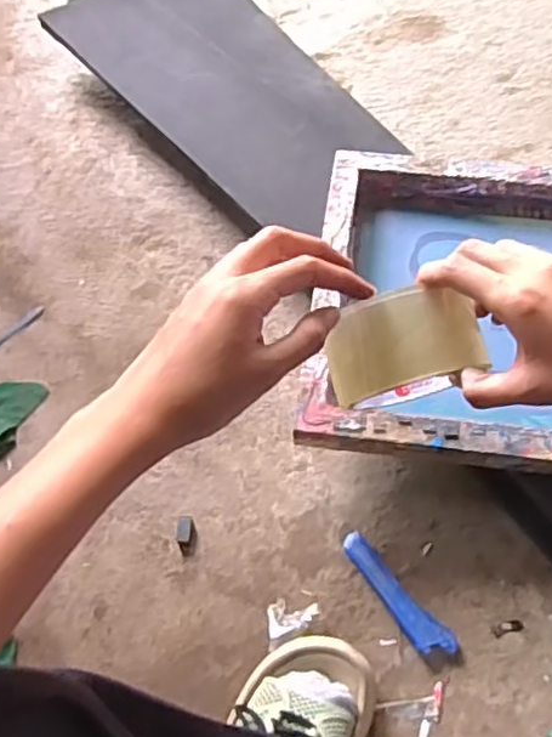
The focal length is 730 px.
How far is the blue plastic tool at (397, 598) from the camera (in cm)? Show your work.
Edges: (343, 539), (457, 661)
True span across the view: about 15.3 cm
Span in the image = sqrt((457 - 343)^2 + (661 - 539)^2) = 167 px
Distance = focal length * true span / span in the image = 730 * 15.3 / 167 = 66.9 cm
